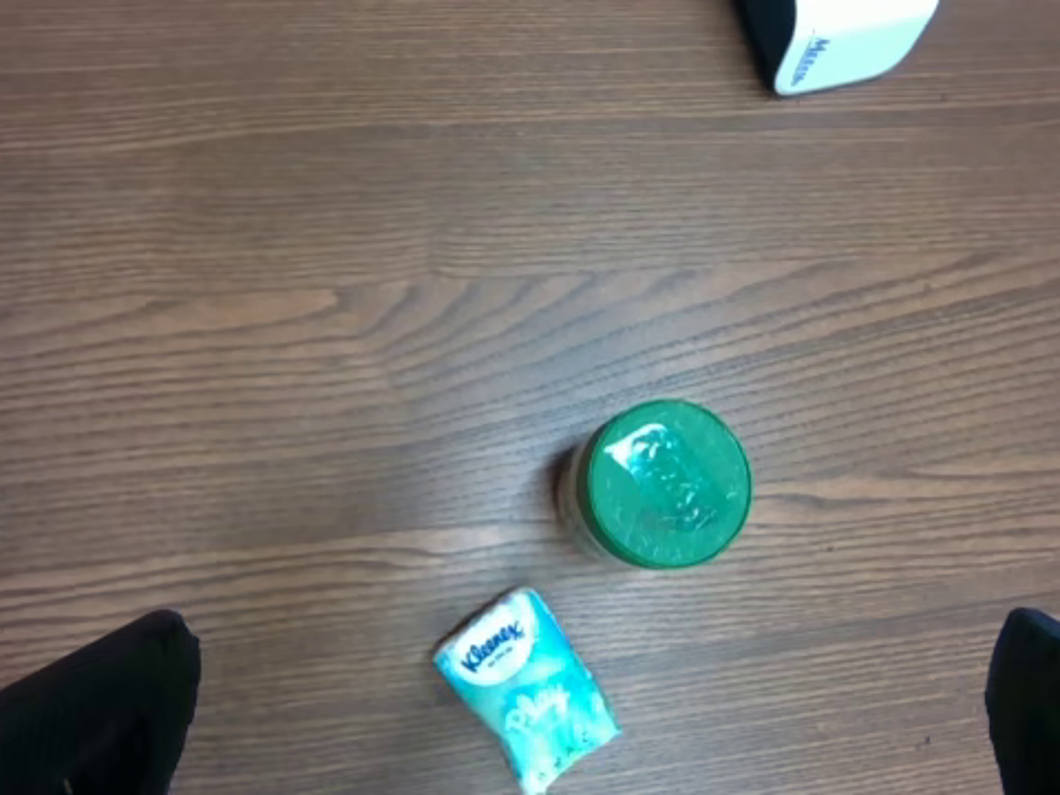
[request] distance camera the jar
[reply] From the lens, the jar is about 27.2 cm away.
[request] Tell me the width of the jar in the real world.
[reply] Width-wise, the jar comes in at 6.8 cm.
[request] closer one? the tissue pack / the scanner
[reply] From the camera's viewpoint, the closer of the tissue pack and the scanner is the tissue pack.
